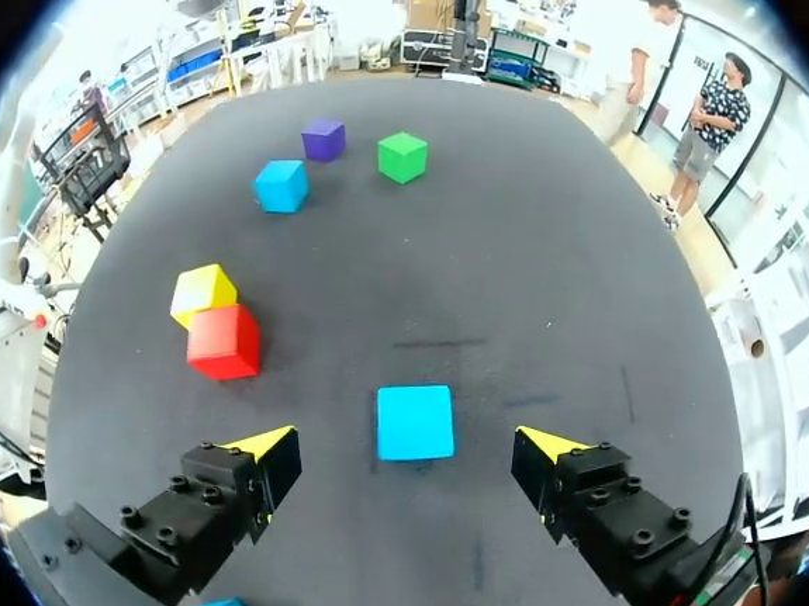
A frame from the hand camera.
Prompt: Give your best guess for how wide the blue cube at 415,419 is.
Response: I'd put it at 3.1 centimetres.

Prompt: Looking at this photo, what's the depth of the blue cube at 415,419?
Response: Estimated at 11.6 centimetres.

